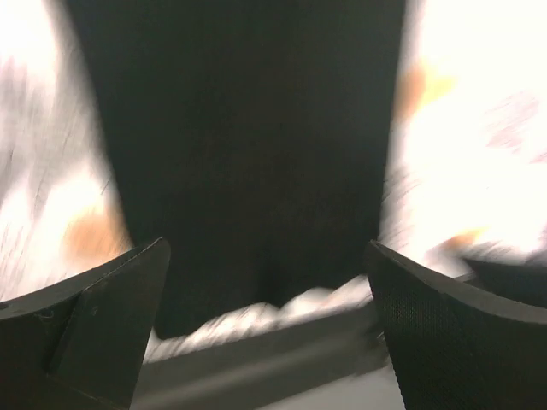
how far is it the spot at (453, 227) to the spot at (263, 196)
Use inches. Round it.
Around 10 inches.
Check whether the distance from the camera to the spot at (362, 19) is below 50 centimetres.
Yes.
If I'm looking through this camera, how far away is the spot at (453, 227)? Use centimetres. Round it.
Around 39 centimetres.
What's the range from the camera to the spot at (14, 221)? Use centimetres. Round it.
Around 19 centimetres.
